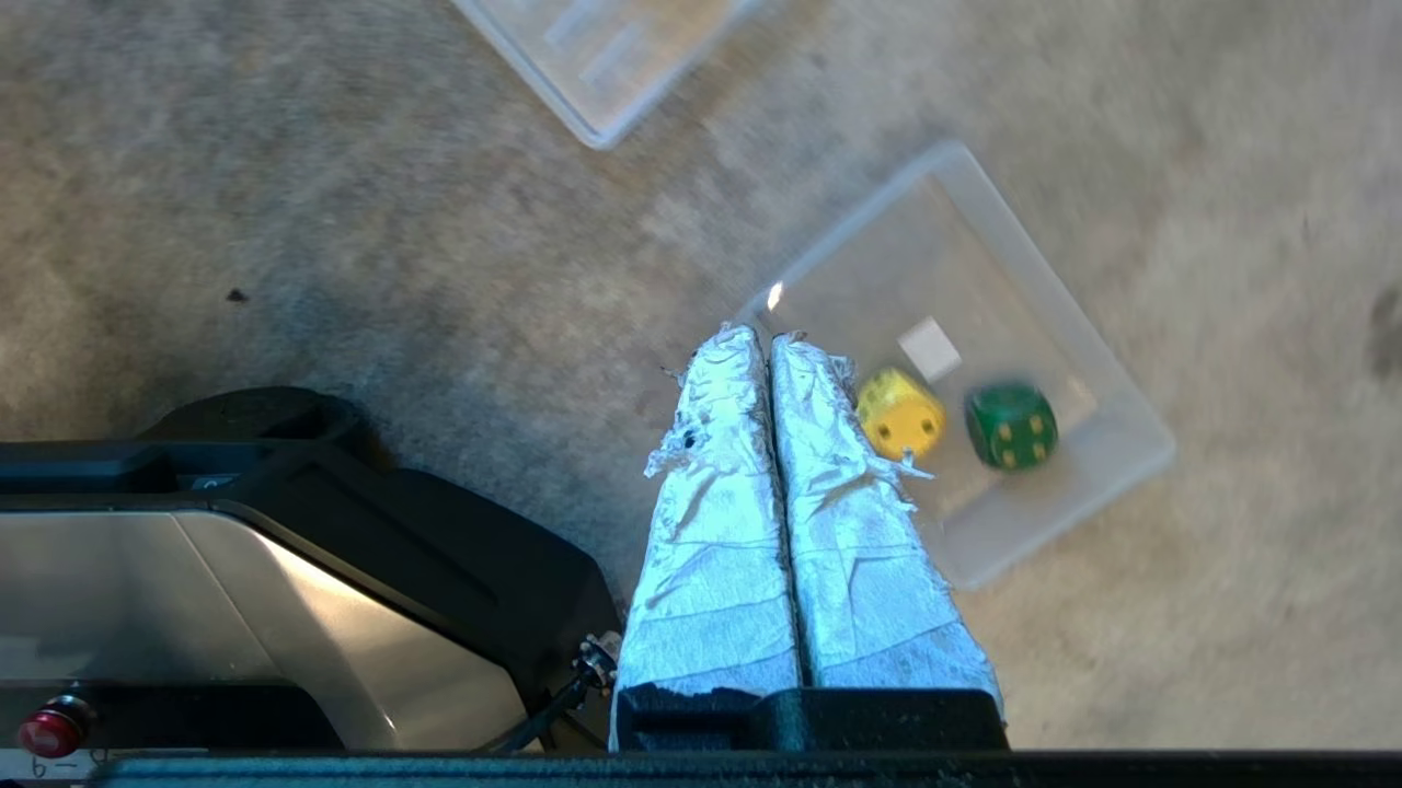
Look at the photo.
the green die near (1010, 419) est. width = 2 in.
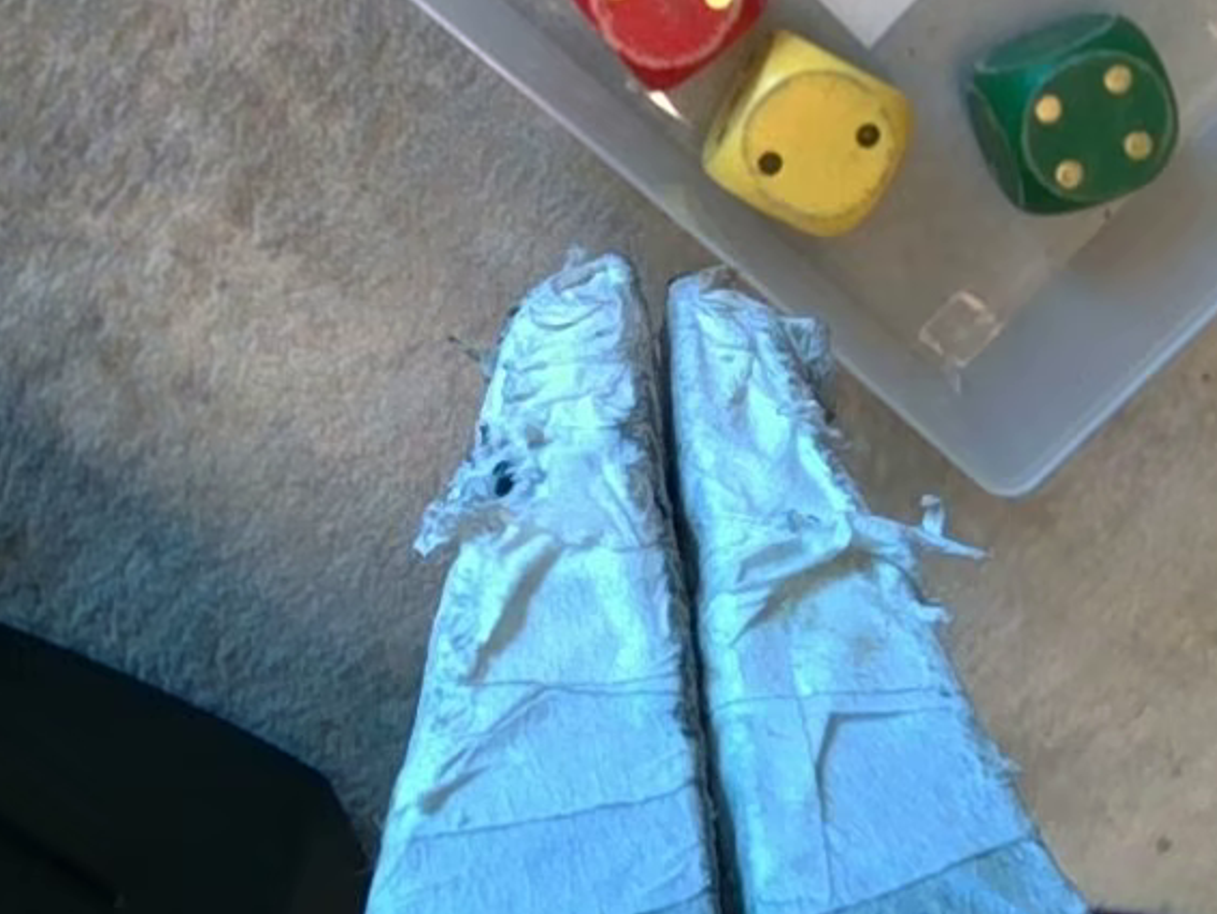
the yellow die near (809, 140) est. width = 2 in.
